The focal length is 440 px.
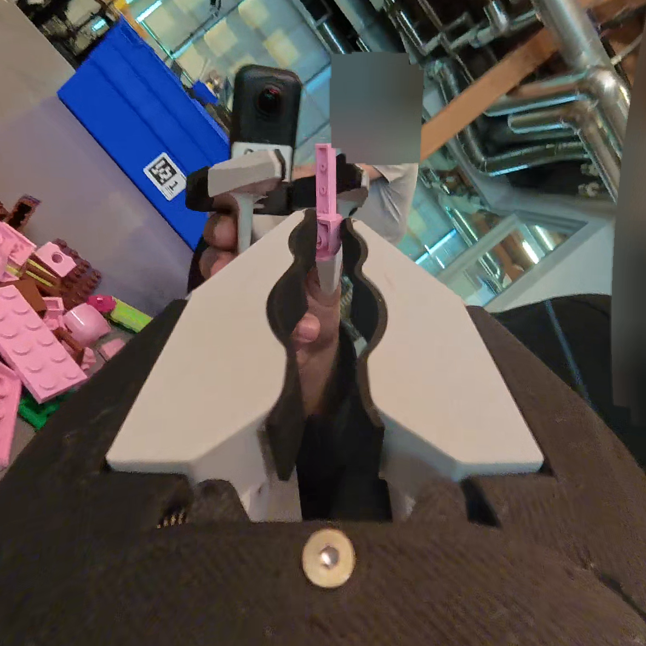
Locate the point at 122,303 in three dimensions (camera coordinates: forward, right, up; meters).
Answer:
(0.248, -0.109, 0.013)

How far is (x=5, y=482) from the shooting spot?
2.64 inches

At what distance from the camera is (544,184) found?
3.772 metres

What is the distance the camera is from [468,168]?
4256 millimetres

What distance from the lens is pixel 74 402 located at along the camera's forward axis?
7.6 centimetres

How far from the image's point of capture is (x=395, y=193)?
196.7 cm

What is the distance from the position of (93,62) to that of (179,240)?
0.639 ft

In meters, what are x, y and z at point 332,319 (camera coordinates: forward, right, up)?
(0.305, 0.008, 0.005)

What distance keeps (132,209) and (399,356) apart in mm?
381

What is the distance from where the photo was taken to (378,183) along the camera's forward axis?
1925 millimetres

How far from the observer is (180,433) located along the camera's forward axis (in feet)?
0.236

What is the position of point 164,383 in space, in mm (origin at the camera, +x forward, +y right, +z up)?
(79, -27, -10)

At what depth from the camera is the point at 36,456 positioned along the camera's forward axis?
0.229 ft

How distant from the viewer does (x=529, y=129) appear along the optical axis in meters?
2.891
